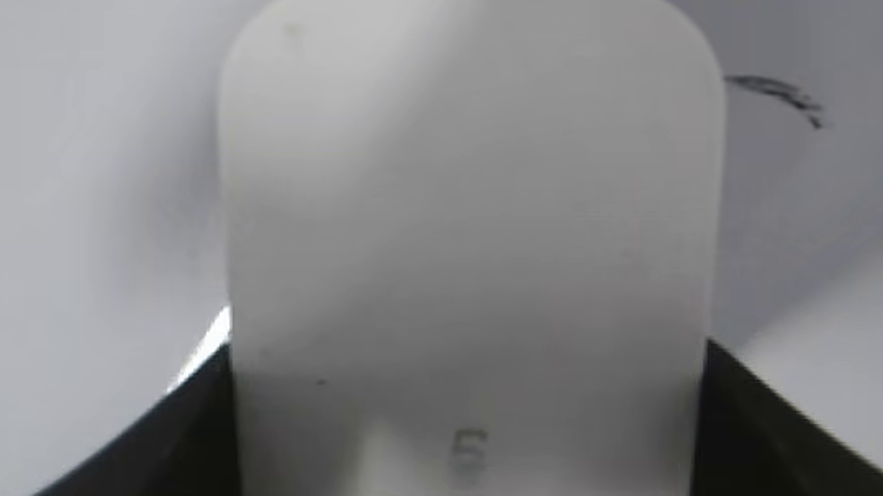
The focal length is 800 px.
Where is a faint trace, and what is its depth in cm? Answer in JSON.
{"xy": [787, 97], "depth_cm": 13.0}
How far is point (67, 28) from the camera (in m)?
0.13
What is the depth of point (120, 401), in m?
0.15
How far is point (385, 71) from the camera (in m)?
0.10
